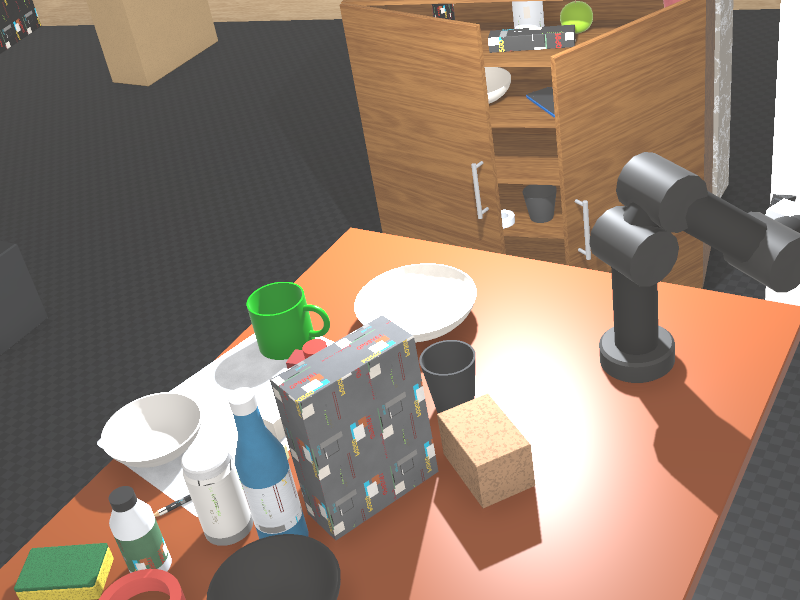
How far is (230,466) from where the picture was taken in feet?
4.19

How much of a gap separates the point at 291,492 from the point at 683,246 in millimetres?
1577

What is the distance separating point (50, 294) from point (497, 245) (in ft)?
4.68

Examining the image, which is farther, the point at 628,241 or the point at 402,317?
the point at 402,317

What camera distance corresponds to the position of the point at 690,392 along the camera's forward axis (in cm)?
142.4

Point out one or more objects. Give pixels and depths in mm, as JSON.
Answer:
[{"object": "mug", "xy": [285, 325], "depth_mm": 1587}, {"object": "bottle", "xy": [264, 471], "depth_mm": 1218}]

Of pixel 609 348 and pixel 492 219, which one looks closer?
pixel 609 348

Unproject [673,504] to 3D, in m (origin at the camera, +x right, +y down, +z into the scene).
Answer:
(0.325, 0.243, 1.269)

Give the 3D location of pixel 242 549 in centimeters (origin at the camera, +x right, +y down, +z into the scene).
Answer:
(-18.4, 29.2, 124.6)

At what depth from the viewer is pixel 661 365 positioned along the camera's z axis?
56.70 inches

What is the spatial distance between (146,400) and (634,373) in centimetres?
68.7

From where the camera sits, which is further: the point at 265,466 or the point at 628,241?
the point at 628,241

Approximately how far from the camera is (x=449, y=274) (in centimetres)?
168.1

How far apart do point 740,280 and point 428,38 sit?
103.3cm

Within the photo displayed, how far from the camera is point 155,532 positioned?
1.27 metres

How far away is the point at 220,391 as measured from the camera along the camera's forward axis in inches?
62.23

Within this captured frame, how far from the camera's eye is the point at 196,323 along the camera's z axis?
2.97 meters

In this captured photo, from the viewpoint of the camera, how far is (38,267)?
3.36m
